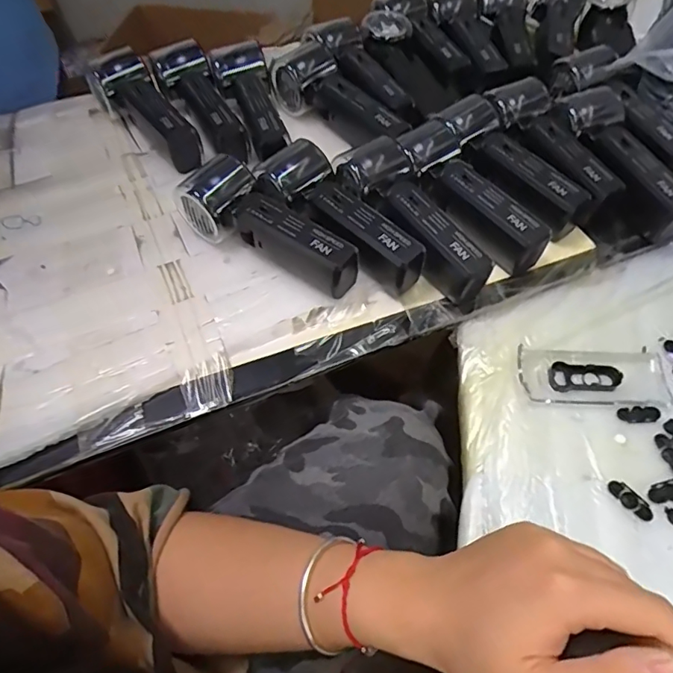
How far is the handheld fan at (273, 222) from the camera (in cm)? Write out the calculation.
Edge pixels: (188, 175), (346, 293)
Physical size ≈ 16.0 cm
Size in the image = √((346 − 188)² + (293 − 175)²) = 197 px
Focal length ≈ 500 px
Distance = focal length × physical size / size in the image = 500 × 16.0 / 197 = 40.6 cm
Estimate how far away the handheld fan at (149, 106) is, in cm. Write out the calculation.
Edge pixels: (101, 55), (190, 171)
Physical size ≈ 14.6 cm
Size in the image = √((190 − 101)² + (171 − 55)²) = 146 px
Distance = focal length × physical size / size in the image = 500 × 14.6 / 146 = 50.0 cm
